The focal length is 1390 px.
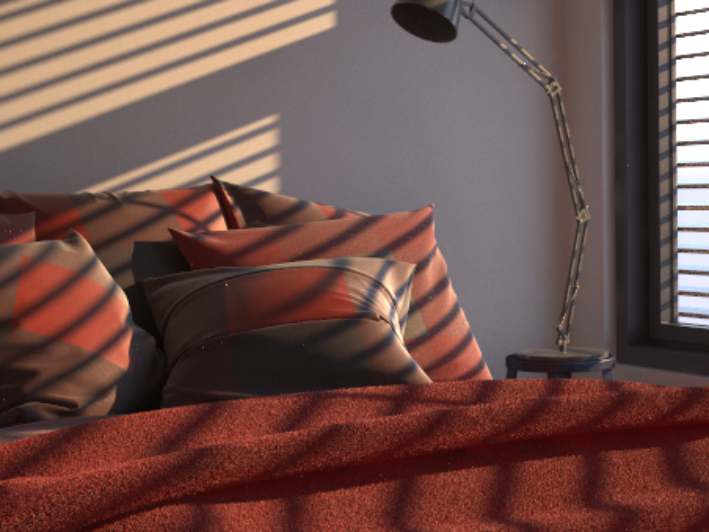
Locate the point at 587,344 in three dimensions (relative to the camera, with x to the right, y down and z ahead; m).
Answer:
(0.78, 0.26, 4.62)

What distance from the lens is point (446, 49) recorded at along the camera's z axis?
14.5 feet

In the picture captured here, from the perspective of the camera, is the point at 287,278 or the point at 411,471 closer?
the point at 411,471

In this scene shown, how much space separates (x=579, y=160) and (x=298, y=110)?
1.02 metres

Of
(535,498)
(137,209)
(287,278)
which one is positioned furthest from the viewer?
(137,209)

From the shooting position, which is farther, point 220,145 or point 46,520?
point 220,145

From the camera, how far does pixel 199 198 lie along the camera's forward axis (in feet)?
12.4

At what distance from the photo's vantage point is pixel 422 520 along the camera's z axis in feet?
6.53

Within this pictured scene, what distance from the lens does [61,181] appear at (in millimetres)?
3858

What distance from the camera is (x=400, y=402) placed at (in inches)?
96.2

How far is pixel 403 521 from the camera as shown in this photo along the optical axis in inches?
77.6

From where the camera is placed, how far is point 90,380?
9.68 ft

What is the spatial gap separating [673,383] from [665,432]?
187 cm

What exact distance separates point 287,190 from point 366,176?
0.88 ft

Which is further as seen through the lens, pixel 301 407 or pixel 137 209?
pixel 137 209

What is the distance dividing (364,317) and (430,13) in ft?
3.73

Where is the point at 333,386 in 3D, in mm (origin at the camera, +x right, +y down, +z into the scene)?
(-43, 259, 3014)

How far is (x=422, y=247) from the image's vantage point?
144 inches

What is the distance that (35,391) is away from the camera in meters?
2.88

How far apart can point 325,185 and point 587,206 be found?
31.6 inches

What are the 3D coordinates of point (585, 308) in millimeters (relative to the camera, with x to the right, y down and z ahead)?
(776, 143, 4617)

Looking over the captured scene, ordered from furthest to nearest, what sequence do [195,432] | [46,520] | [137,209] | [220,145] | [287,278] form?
1. [220,145]
2. [137,209]
3. [287,278]
4. [195,432]
5. [46,520]

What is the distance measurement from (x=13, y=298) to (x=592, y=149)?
2203 mm
